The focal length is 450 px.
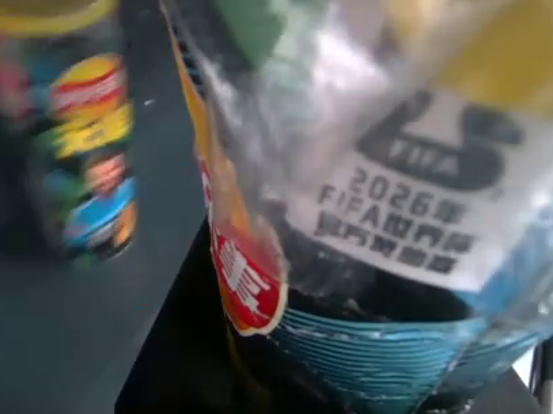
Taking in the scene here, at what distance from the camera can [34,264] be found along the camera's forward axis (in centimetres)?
34.5

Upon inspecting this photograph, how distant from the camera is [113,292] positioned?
344 mm

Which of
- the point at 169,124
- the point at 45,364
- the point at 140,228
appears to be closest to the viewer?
the point at 45,364

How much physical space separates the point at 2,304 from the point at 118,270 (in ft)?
0.282

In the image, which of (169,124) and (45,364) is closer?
(45,364)

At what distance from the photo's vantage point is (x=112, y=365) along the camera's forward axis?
0.304 metres

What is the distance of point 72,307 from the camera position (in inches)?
12.95

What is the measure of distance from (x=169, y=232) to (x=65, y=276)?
0.092m

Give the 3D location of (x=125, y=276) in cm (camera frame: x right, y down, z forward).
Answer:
(-12.3, 5.6, 35.6)

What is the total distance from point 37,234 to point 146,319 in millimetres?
121

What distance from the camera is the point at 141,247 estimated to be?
0.377m

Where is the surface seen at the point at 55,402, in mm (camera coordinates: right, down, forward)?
(-146, 129, 283)

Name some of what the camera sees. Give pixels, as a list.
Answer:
- held can (416,202)

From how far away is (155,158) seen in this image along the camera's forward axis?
1.473ft

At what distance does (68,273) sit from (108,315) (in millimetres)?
50

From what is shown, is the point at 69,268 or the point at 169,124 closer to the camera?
the point at 69,268

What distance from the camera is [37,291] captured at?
13.02 inches

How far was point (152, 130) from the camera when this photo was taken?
0.474 m
